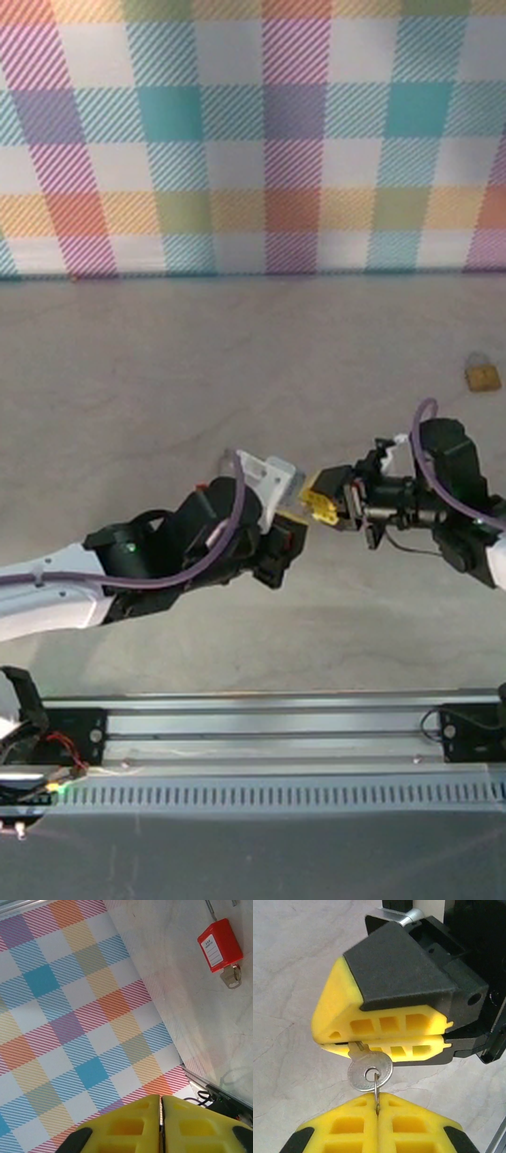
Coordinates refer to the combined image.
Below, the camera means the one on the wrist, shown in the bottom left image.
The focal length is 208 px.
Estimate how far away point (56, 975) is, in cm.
68.8
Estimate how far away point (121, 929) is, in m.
0.614
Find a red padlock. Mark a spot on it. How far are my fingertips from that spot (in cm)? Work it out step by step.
Where the fingertips would meet: pixel (161, 1105), depth ≈ 9.3 cm
Red padlock: pixel (219, 945), depth ≈ 21.4 cm
Ahead = object depth - fingertip depth = 21.4 - 9.3 = 12.1 cm
Right of the fingertips ≈ 6.3 cm
Down from the fingertips ≈ -12.0 cm
Total distance = √(ahead² + right² + down²) = √(12.1² + 6.3² + (-12.0)²) = 18.2 cm
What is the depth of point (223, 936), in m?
0.212
